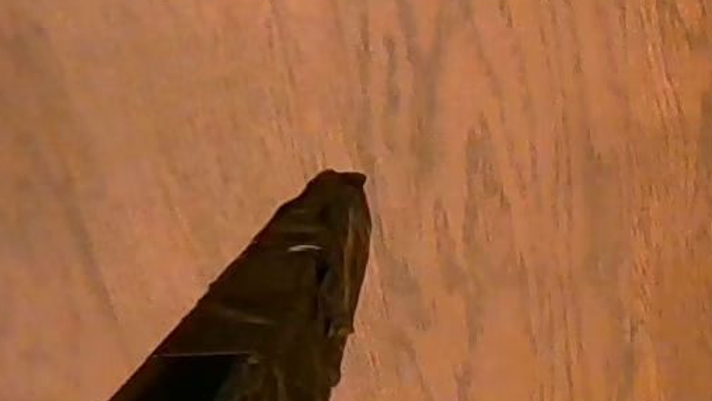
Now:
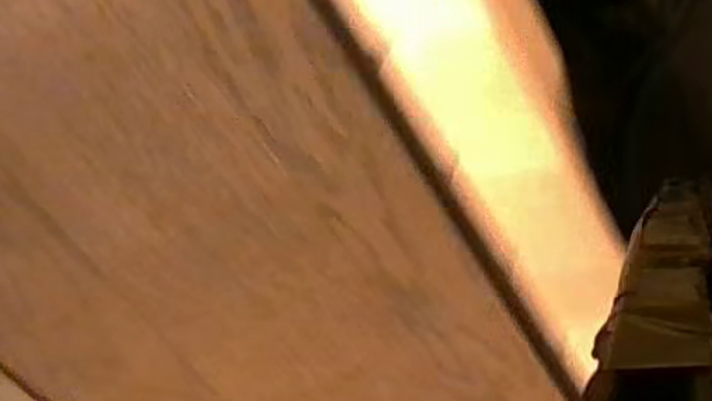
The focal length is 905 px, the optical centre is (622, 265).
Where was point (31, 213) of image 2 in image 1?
[68, 223]
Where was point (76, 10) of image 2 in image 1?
[242, 28]
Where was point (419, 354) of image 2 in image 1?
out of view
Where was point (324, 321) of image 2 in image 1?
out of view
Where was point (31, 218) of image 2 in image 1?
[65, 228]
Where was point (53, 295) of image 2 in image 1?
[44, 321]
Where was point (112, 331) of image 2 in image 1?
[91, 385]
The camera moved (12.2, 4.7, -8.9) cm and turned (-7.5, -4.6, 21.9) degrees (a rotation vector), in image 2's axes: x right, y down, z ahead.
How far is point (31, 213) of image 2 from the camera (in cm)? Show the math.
Same point in image 1: (68, 223)
Lens distortion: small
Corrected for the turn = (68, 223) rotated by (7.5, 4.6, -21.9) degrees = (163, 299)
Parallax in x = 163 − 31 = 132 px
Pixels from centre = 163 − 622 = -459 px
Depth = (focal length × move right − pixels from centre × move ahead) / parallax = (905 × 12.2 − (-459) × (-8.9)) / 132 = (11041 − 4085.1) / 132 = 6955.9 / 132 = 52.7 cm
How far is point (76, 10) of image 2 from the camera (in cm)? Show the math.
Same point in image 1: (242, 28)
Lens distortion: small
Corrected for the turn = (242, 28) rotated by (7.5, 4.6, -21.9) degrees = (230, 58)
Parallax in x = 230 − 76 = 154 px
Pixels from centre = 230 − 622 = -392 px
Depth = (focal length × move right − pixels from centre × move ahead) / parallax = (905 × 12.2 − (-392) × (-8.9)) / 154 = (11041 − 3488.8) / 154 = 7552.2 / 154 = 49.0 cm
